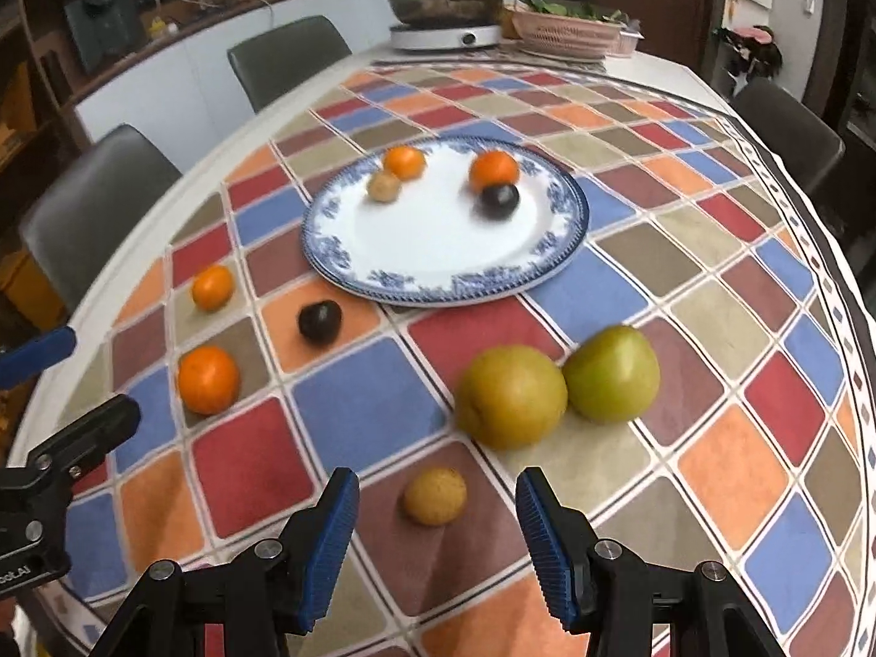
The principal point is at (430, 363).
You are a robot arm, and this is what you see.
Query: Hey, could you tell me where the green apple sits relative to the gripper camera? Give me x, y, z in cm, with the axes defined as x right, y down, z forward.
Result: (7.6, 0.0, 15.3)
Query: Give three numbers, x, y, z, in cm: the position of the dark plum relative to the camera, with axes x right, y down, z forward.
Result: (-6.7, -3.0, 20.9)
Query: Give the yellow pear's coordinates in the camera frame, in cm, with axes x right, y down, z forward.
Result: (2.9, 1.2, 15.0)
